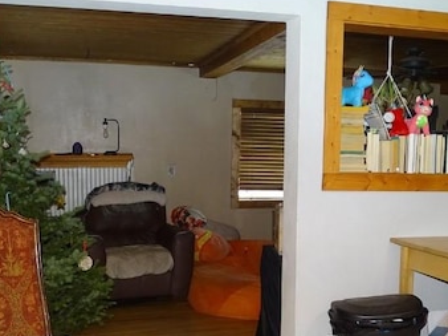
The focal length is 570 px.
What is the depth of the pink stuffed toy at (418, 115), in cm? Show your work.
Endpoints: (422, 95), (417, 134)
Actual size ≈ 21.9 cm
Size in pixels = √((422 − 417)² + (134 − 95)²) = 39 px
Distance from the camera = focal length × actual size / size in pixels = 570 × 21.9 / 39 = 320.1 cm
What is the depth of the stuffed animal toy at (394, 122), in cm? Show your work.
Endpoints: (394, 108), (399, 135)
Actual size ≈ 15.7 cm
Size in pixels = √((399 − 394)² + (135 − 108)²) = 27 px
Distance from the camera = focal length × actual size / size in pixels = 570 × 15.7 / 27 = 331.4 cm
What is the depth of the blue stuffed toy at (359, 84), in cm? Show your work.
Endpoints: (363, 66), (344, 106)
Actual size ≈ 24.2 cm
Size in pixels = √((363 − 344)² + (106 − 66)²) = 44 px
Distance from the camera = focal length × actual size / size in pixels = 570 × 24.2 / 44 = 313.5 cm
